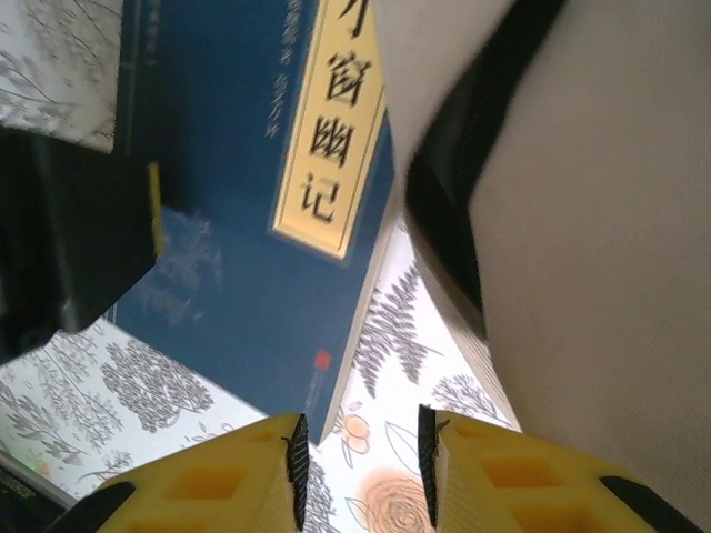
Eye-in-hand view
The gripper needs to line up with the backpack near (600, 222); what side-to-side move does that take? Measure in inches. Format: JSON Count right as positive.
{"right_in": 1.8}
Which way in the onboard image, up or down, gets the tool pointing at the backpack near (600, 222)? Format: JSON
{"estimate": "up"}
Tool tip moves 0.8 inches along its heading. Still short of the backpack near (600, 222) afterwards? Format: JSON
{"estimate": false}
